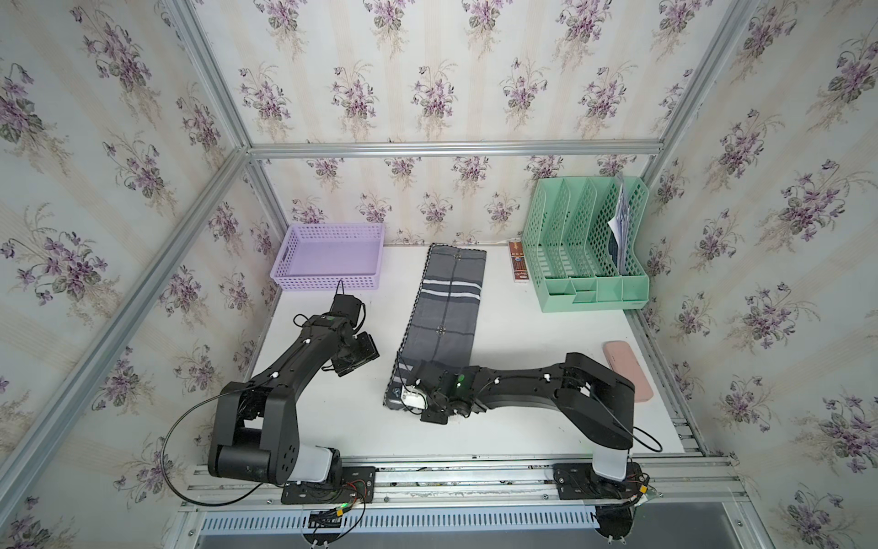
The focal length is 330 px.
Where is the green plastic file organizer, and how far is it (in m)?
(586, 241), 1.090 m
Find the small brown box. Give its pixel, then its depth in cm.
(521, 272), 114.4 cm
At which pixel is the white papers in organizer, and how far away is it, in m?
(618, 226), 0.938 m
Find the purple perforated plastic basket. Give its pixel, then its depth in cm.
(321, 253), 123.5 cm
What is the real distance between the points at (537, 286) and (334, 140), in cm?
76.9
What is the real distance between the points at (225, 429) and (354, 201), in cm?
83.9
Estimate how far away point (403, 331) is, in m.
1.003
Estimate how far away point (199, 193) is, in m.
0.793
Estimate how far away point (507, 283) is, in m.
1.126
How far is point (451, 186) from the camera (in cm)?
109.4
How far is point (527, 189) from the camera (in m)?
1.110
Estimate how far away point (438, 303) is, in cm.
106.4
